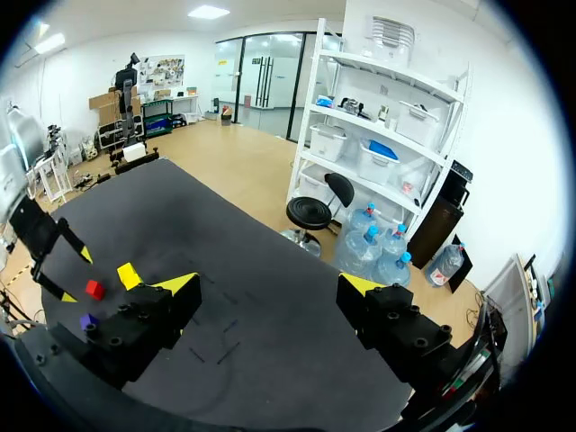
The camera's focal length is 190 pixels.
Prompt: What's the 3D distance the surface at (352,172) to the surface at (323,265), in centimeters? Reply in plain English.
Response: The distance from the surface at (352,172) to the surface at (323,265) is 108.2cm.

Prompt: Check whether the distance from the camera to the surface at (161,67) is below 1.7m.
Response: No.

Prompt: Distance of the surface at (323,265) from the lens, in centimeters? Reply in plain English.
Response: The surface at (323,265) lies at roughly 43.1cm from the camera.

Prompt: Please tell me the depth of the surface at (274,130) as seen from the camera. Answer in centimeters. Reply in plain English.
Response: From where the picture was taken, the surface at (274,130) is about 359.6cm away.

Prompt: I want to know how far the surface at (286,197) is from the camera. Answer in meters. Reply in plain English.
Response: The z-distance from the camera to the surface at (286,197) is 1.985m.

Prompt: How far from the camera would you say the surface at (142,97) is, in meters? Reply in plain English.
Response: Seen from the camera, the surface at (142,97) lies at a depth of 2.663m.

